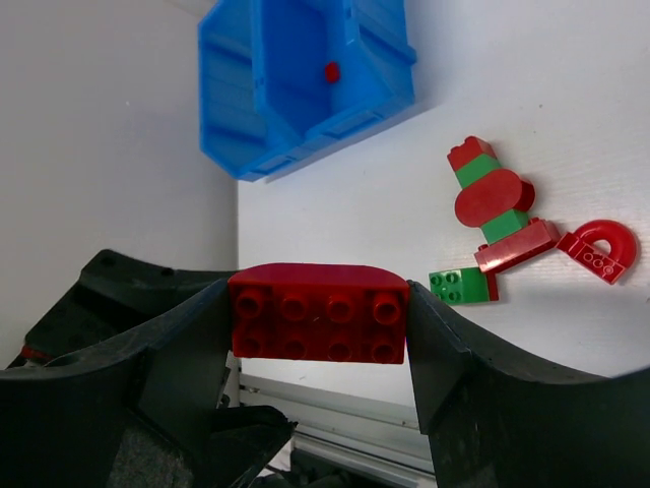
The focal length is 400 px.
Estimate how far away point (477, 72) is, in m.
0.39
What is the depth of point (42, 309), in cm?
53.2
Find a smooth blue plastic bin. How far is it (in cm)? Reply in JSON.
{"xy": [271, 111], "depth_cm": 46.4}
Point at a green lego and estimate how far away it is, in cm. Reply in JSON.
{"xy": [481, 165], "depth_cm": 35.1}
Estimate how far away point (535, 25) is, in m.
0.35
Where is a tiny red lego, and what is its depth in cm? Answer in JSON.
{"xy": [317, 312], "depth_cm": 13.4}
